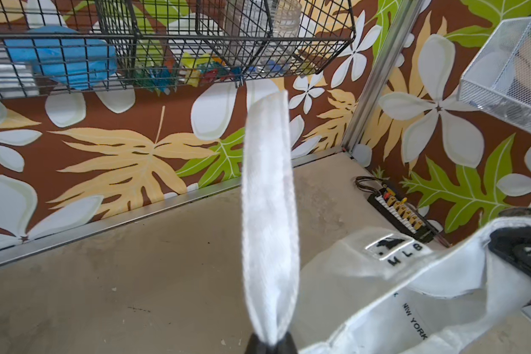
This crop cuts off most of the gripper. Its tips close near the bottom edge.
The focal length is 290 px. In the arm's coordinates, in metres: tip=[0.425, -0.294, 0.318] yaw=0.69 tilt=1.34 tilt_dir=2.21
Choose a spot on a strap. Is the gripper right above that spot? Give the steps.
Strap: at (270, 224)
Spot straight below the gripper: (273, 349)
Offset right in the picture ≈ -0.009 m
Offset up in the picture ≈ 0.016 m
Picture right, in the arm's axes = (cos(yaw), sin(yaw)) = (cos(0.69), sin(0.69)) = (0.771, 0.637)
Picture up, in the arm's axes = (-sin(yaw), cos(yaw)) = (-0.637, 0.771)
Move = offset right × picture right + offset up × picture up = -0.009 × (0.771, 0.637) + 0.016 × (-0.637, 0.771) = (-0.017, 0.007) m
New position = tip + move = (0.425, -0.294) + (-0.017, 0.007) = (0.408, -0.287) m
Length of the move = √((-0.017)² + 0.007²) = 0.018 m
Lined up (within 0.02 m)? 0.018 < 0.02, so yes
